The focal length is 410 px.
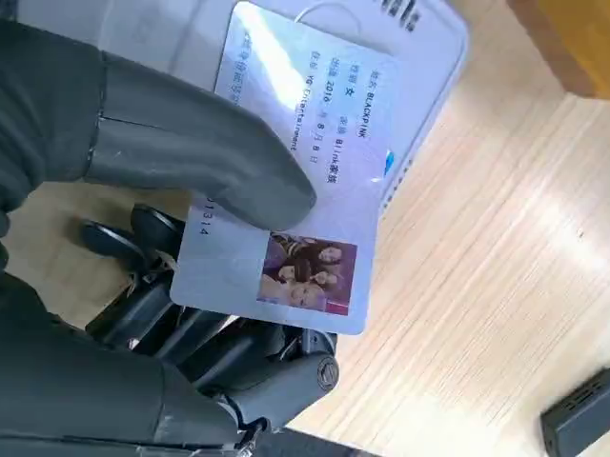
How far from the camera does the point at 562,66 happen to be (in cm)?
21.0

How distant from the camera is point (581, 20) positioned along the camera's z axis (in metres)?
0.18

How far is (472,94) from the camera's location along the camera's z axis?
196 millimetres

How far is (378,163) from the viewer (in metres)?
0.14

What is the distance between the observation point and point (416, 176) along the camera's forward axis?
0.20m

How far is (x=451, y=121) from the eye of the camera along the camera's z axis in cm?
19.7

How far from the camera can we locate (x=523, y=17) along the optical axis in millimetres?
197
